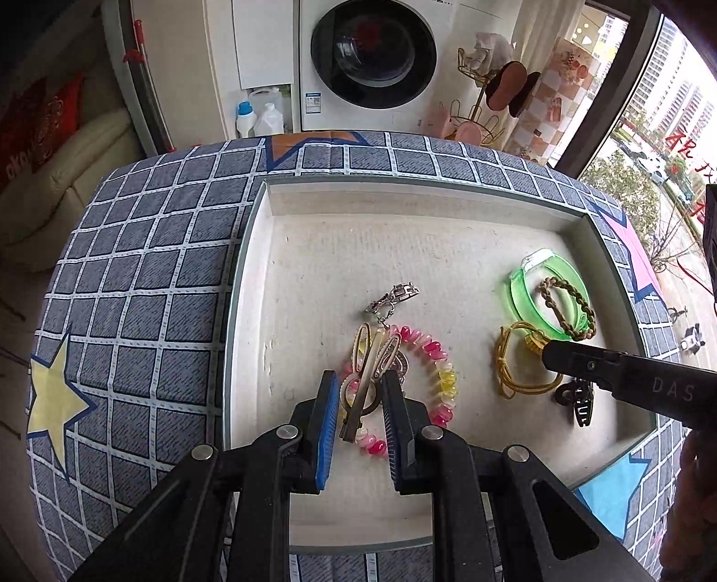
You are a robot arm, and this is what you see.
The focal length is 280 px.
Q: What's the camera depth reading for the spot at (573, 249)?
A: 21.5 cm
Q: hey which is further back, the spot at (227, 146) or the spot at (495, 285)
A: the spot at (227, 146)
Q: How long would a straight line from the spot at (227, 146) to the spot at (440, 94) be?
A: 116.1 cm
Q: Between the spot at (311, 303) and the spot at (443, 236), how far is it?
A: 10.9 cm
